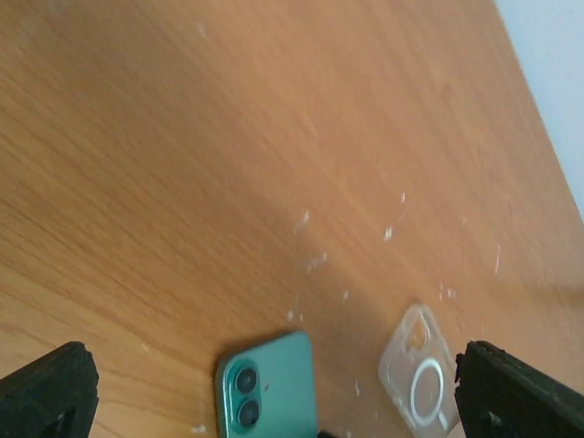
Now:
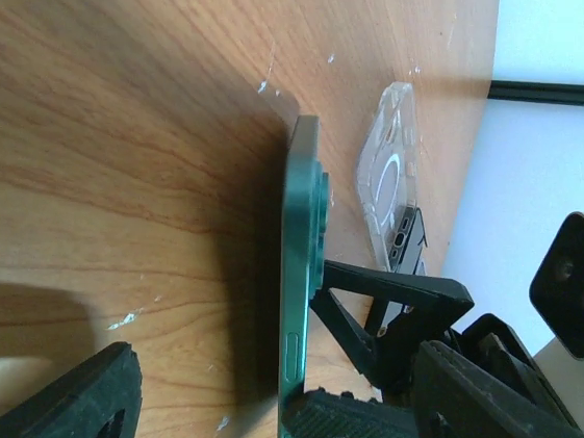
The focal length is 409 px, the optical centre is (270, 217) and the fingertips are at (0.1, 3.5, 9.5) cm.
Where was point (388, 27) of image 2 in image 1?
[404, 270]
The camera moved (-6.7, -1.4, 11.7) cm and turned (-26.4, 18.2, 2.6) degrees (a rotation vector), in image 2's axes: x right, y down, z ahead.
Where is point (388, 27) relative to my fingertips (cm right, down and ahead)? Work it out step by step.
In image 1: (404, 270)
Lens distortion: small
With the camera's turn undone = (404, 270) rotated by (26.4, -18.2, -2.6) degrees = (268, 73)
Parallax in x = 268 - 388 = -120 px
Pixels from centre = 268 - 270 = -2 px
Depth = (focal length * move right - pixels from centre * move ahead) / parallax = (409 * (-6.7) - (-2) * 11.7) / (-120) = (-2740.3 - (-23.4)) / (-120) = -2716.9 / (-120) = 22.6 cm
Right of the camera ≈ 6.6 cm
Down from the camera ≈ -10.7 cm
From the fingertips = (right, down, depth) - fingertips = (6.6, -10.7, 22.6) - (0.1, 3.5, 9.5) = (6.5, -14.2, 13.1) cm
Between the fingers? no
